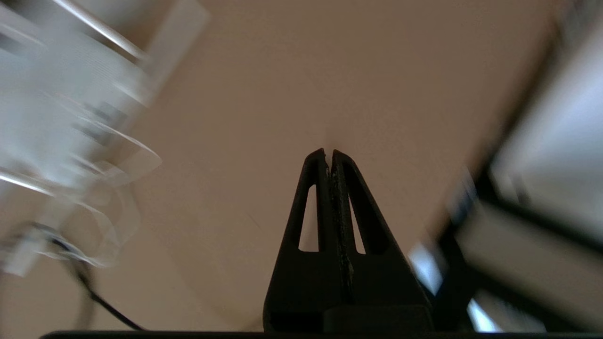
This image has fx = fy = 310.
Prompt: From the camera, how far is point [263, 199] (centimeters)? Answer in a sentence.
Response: The camera sees point [263, 199] at a depth of 37.5 cm.

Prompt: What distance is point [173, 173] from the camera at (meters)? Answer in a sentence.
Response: The distance between the lens and point [173, 173] is 0.414 m.

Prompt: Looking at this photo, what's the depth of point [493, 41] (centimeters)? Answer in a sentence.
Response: In camera coordinates, point [493, 41] has a depth of 35.9 cm.

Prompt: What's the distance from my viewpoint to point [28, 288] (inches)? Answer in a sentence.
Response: From the viewpoint of this photo, point [28, 288] is 16.5 in away.

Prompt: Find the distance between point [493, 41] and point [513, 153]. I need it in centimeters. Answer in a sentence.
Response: Going straight from point [493, 41] to point [513, 153] covers 14.0 cm.

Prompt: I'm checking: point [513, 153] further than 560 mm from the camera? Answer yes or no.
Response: no

